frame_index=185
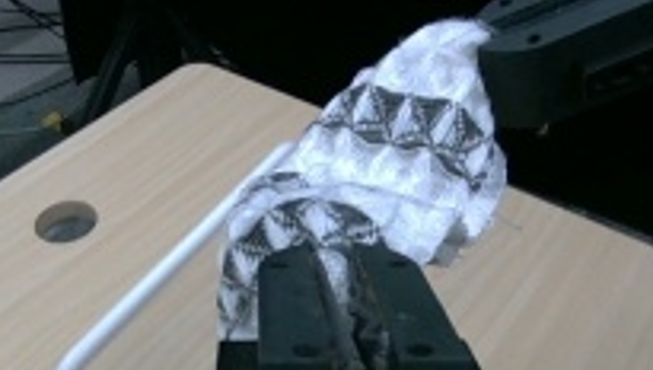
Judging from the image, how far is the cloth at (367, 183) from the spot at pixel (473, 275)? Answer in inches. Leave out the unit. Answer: 15.0
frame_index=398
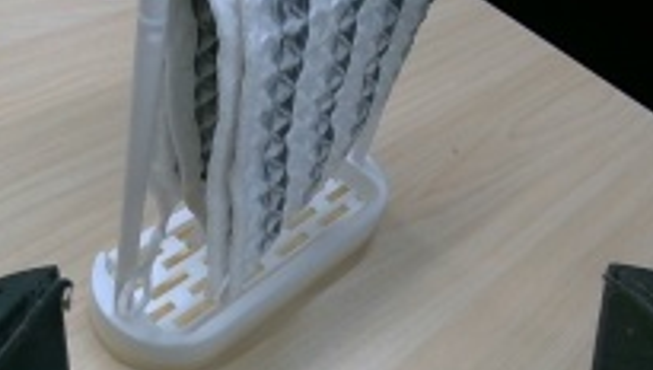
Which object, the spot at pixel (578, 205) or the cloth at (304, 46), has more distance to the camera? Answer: spot at pixel (578, 205)
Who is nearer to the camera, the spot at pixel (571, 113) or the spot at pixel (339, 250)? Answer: spot at pixel (339, 250)
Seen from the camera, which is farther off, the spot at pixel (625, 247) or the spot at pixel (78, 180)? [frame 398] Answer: spot at pixel (625, 247)
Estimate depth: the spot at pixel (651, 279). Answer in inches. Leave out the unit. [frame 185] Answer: 20.5
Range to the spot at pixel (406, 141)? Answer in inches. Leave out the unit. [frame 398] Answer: 17.1
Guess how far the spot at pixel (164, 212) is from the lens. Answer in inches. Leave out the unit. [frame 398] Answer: 9.8
